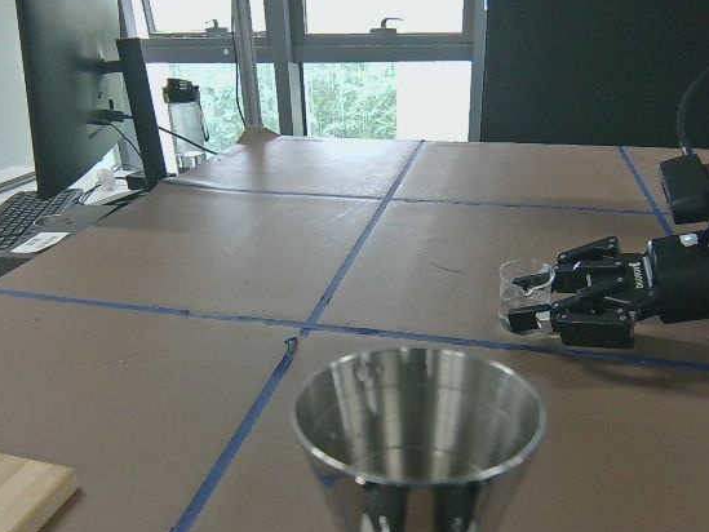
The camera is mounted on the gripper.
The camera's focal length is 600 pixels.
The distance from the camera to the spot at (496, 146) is 1.234 metres.
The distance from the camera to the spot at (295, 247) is 0.786 metres.
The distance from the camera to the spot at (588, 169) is 1.069 metres.
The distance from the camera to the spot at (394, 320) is 0.607 metres.
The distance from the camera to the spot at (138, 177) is 1.239 metres.
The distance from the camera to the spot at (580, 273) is 0.536 metres.
